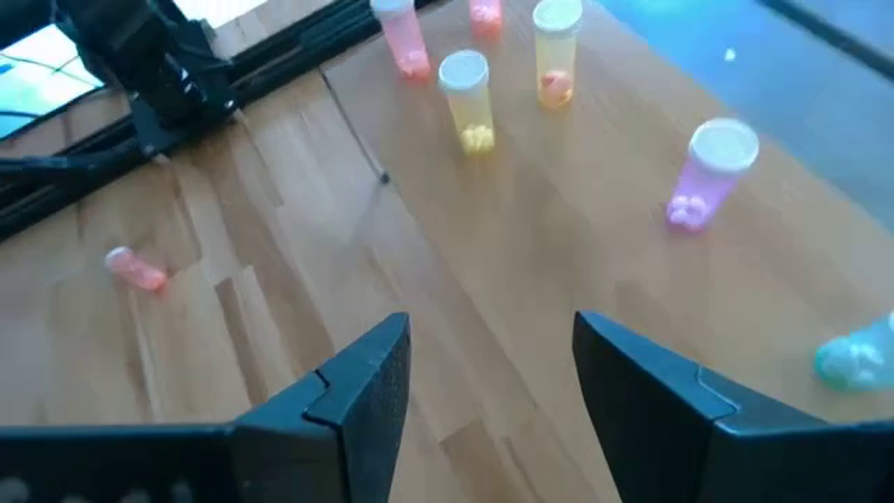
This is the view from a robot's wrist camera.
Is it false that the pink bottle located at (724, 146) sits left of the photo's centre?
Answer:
Yes.
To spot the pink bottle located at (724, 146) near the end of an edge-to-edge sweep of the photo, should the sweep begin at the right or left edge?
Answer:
Left.
